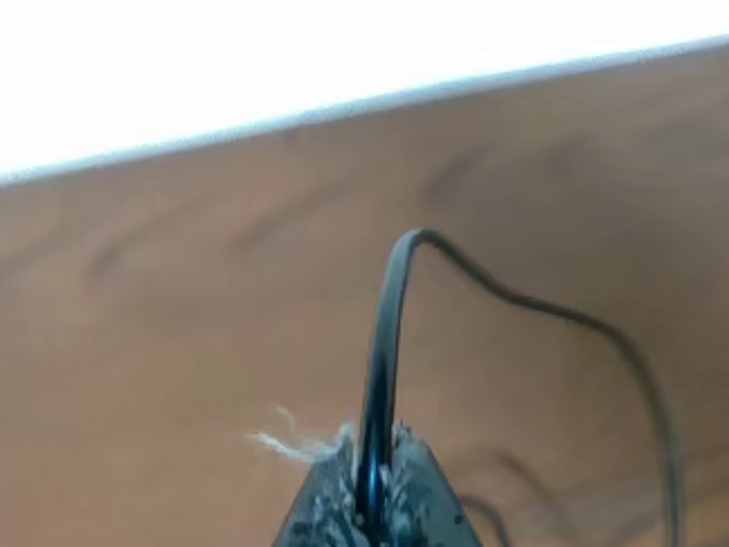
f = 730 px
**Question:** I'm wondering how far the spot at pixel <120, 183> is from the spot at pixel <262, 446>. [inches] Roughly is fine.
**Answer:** Around 9 in.

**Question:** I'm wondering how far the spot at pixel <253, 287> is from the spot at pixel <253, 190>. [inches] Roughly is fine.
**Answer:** Around 3 in.

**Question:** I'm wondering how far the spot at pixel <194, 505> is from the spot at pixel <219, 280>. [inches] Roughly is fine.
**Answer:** Around 6 in.

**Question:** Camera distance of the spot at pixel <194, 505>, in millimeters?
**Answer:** Close to 430 mm.

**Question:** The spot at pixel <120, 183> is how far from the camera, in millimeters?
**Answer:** 554 mm, roughly.

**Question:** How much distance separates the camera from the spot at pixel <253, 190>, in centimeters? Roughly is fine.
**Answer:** 53 cm, roughly.

